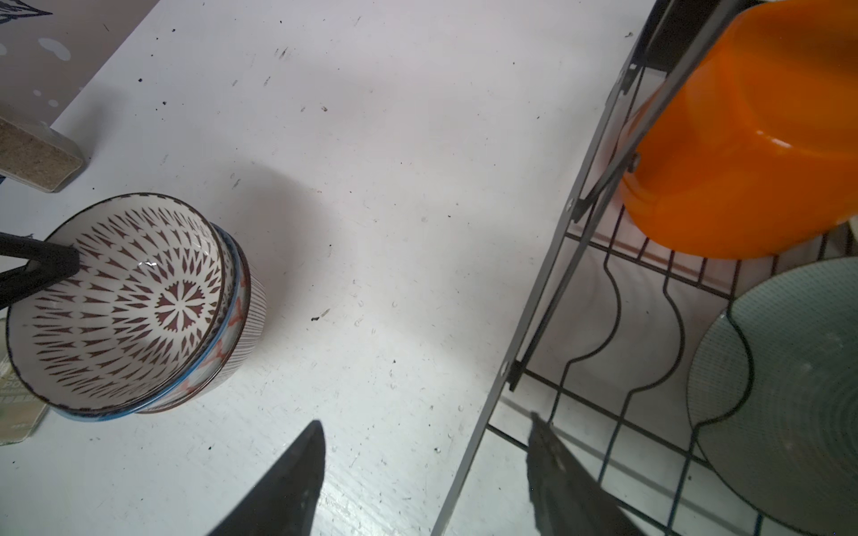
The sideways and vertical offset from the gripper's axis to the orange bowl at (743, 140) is 14 cm right and 7 cm up.
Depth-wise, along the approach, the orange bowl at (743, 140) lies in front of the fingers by 8 cm.
